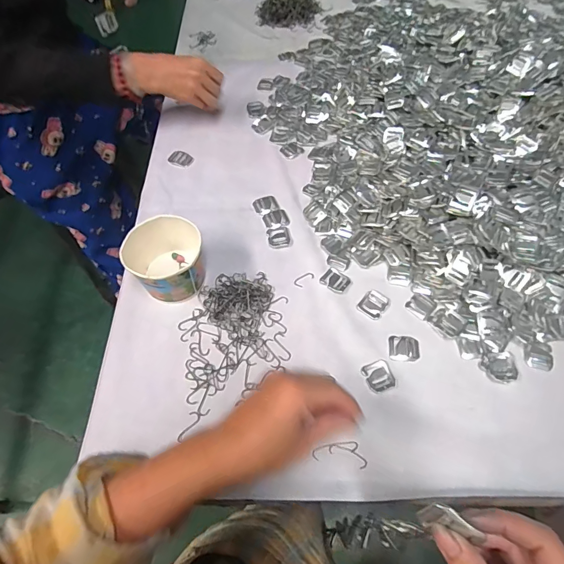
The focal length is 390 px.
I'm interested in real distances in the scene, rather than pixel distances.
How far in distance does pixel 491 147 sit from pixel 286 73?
0.404 metres

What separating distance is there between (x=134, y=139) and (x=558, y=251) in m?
0.858

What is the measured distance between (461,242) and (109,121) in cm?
76.0

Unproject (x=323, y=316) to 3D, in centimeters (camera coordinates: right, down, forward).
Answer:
(5.2, 4.3, 49.7)

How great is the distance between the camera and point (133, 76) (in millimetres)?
589

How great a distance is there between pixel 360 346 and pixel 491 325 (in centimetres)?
16.1

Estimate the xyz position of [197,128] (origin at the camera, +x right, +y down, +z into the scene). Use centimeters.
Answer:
(-14.7, -26.7, 68.6)

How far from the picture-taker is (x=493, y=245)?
0.483 m

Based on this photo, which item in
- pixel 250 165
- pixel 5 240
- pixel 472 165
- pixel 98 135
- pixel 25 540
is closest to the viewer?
pixel 25 540

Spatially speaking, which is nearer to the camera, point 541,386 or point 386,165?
point 541,386

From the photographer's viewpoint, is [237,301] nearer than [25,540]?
No

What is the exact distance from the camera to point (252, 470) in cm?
29.5

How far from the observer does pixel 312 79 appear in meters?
0.736

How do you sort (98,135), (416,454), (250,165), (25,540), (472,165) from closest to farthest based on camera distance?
(25,540)
(416,454)
(472,165)
(250,165)
(98,135)

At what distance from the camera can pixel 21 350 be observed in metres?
1.322

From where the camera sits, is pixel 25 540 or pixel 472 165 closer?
pixel 25 540

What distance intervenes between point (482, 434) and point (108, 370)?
427 mm

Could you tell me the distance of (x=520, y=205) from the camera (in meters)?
0.504

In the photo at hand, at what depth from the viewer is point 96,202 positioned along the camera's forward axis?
866 mm

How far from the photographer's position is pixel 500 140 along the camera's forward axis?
58.7 cm

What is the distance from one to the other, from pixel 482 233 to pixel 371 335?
187 millimetres

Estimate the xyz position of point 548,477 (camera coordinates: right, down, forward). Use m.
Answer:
(0.268, 0.196, 0.397)

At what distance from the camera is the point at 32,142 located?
760 millimetres
